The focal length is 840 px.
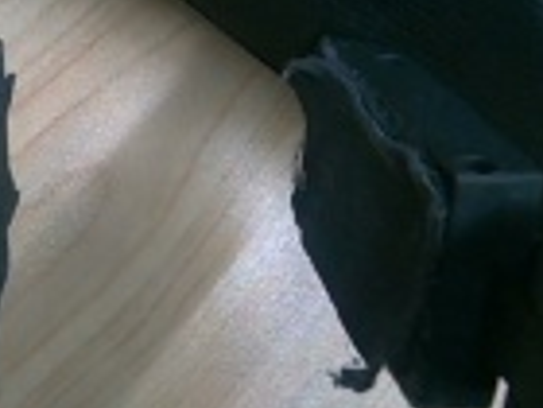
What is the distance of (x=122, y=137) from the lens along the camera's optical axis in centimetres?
12.1

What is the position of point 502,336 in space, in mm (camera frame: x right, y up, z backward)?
(20, -12, -82)

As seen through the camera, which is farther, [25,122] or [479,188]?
[25,122]

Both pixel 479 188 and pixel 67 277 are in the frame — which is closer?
pixel 479 188

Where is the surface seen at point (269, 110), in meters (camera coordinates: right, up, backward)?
(-0.001, 0.014, -0.129)

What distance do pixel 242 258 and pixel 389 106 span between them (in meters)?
0.047

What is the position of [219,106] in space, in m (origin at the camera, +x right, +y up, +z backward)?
(-0.008, 0.014, -0.126)

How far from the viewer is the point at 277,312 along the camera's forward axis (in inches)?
5.01

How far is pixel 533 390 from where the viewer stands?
0.257ft

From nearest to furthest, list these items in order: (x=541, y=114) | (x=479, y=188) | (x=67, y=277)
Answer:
(x=479, y=188)
(x=541, y=114)
(x=67, y=277)

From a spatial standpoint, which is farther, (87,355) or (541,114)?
(87,355)

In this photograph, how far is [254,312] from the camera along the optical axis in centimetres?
12.6

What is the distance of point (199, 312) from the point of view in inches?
4.86

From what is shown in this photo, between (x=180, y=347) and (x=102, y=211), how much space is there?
0.073ft

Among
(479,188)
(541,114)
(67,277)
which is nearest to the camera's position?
(479,188)

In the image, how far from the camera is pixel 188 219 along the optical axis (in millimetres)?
124

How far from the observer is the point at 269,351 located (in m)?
0.127

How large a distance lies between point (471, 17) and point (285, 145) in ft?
0.143

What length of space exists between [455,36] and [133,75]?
0.161 ft

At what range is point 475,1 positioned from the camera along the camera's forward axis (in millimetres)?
90

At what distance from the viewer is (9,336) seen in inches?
4.50
